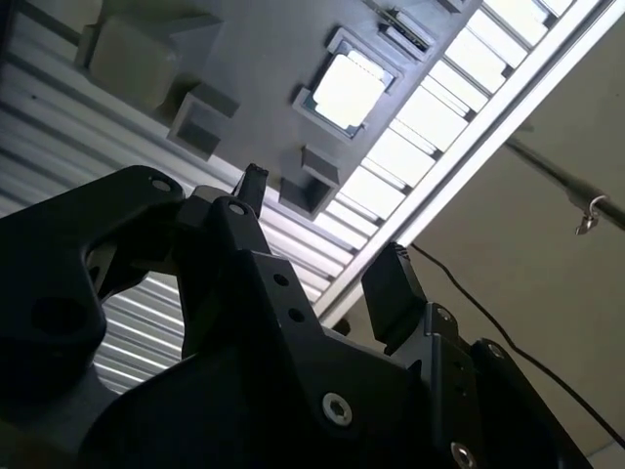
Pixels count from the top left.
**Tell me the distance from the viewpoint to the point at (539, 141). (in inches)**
46.1

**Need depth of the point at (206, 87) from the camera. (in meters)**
0.288

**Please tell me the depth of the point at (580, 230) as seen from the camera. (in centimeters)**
46.9

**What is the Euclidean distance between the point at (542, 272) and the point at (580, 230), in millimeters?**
1105

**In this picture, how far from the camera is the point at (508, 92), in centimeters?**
30.2

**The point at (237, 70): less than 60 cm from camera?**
yes

